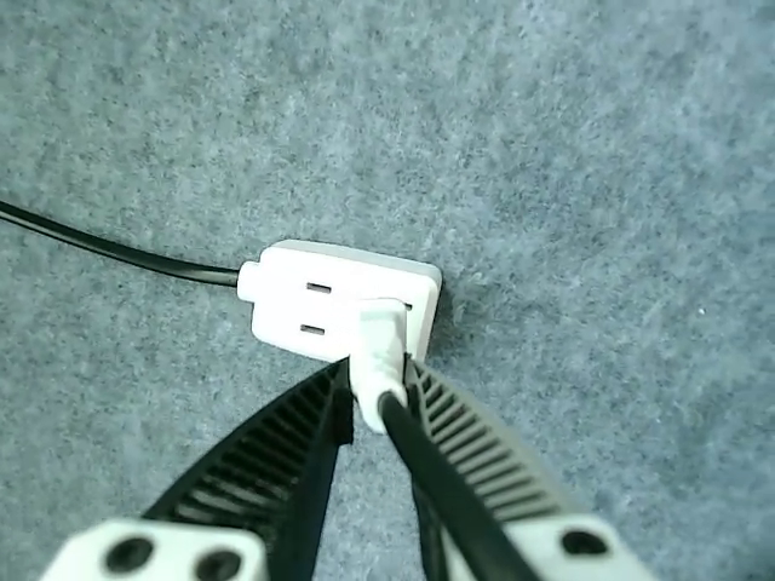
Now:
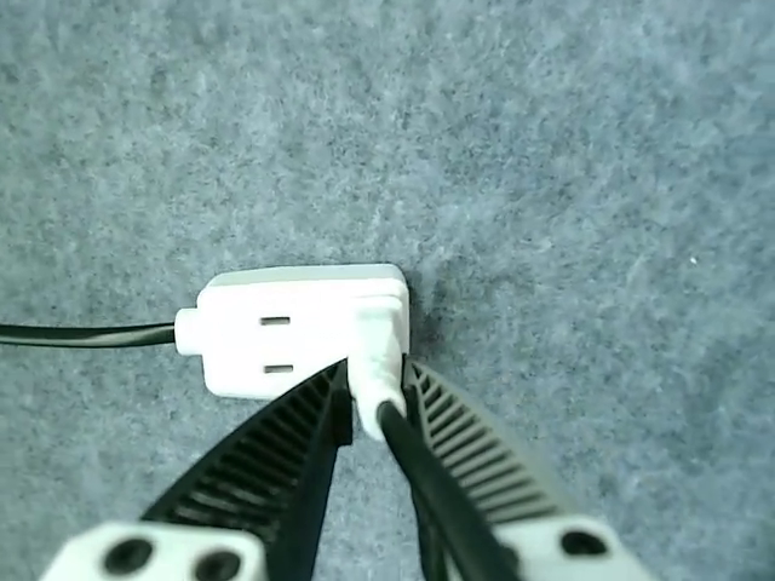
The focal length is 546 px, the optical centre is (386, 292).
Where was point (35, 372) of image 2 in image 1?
[93, 342]
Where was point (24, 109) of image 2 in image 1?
[124, 108]
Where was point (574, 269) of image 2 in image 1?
[597, 306]
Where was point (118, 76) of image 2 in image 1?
[215, 91]
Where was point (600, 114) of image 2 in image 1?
[636, 177]
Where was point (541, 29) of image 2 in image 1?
[595, 99]
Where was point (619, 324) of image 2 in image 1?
[631, 359]
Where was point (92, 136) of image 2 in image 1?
[183, 140]
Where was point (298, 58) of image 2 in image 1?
[380, 96]
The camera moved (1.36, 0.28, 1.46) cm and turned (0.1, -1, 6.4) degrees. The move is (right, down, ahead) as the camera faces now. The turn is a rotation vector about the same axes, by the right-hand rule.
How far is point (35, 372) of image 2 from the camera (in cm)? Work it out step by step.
Same point in image 1: (93, 342)
Lens distortion: small
With the camera's turn undone = (93, 342) rotated by (-0.1, 1, -6.4) degrees = (112, 374)
Disparity in x = 112 - 35 = 77 px
Pixels from centre = 112 - 386 = -274 px
Depth = (focal length * move right - pixels from centre * move ahead) / disparity = (546 * 1.36 - (-274) * 1.46) / 77 = (742.56 - (-400.04)) / 77 = 1142.6 / 77 = 14.8 cm
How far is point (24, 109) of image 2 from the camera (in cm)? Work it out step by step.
Same point in image 1: (124, 108)
Lens distortion: small
With the camera's turn undone = (124, 108) rotated by (-0.1, 1, -6.4) degrees = (117, 140)
Disparity in x = 117 - 24 = 93 px
Pixels from centre = 117 - 386 = -269 px
Depth = (focal length * move right - pixels from centre * move ahead) / disparity = (546 * 1.36 - (-269) * 1.46) / 93 = (742.56 - (-392.74)) / 93 = 1135.3 / 93 = 12.2 cm
